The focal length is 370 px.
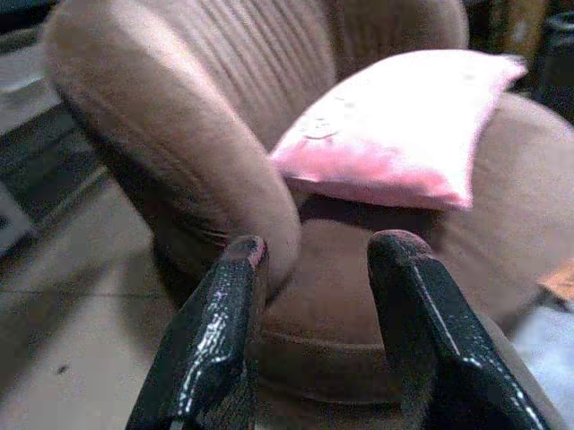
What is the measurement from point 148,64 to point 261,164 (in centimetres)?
17.2

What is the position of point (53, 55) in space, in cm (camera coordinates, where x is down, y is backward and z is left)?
(-19.6, -44.6, 28.6)

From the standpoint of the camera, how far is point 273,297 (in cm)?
48.5

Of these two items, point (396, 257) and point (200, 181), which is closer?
point (396, 257)

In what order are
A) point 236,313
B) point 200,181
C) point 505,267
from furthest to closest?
point 505,267
point 200,181
point 236,313

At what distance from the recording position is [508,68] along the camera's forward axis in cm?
62.1

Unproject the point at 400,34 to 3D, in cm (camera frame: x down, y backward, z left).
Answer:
(-41.9, -84.1, -25.7)

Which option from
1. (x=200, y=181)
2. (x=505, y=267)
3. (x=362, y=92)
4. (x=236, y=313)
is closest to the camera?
(x=236, y=313)

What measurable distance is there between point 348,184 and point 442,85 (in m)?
0.215

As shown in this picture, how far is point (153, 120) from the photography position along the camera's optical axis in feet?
1.243

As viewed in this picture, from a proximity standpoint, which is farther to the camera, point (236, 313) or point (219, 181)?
point (219, 181)

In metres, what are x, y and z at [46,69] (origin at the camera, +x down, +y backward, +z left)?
(-0.180, -0.448, 0.296)

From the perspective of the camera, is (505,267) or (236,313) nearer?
(236,313)

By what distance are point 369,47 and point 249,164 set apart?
606 mm

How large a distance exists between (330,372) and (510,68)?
22.78 inches

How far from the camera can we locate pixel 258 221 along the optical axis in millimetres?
405

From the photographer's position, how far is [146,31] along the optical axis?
482 mm

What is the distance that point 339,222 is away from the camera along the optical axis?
21.20 inches

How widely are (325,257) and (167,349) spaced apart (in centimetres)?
44.8

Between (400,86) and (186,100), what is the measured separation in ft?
1.041

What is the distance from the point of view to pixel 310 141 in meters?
0.523

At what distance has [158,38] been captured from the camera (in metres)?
0.488

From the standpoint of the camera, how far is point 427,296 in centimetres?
6.7
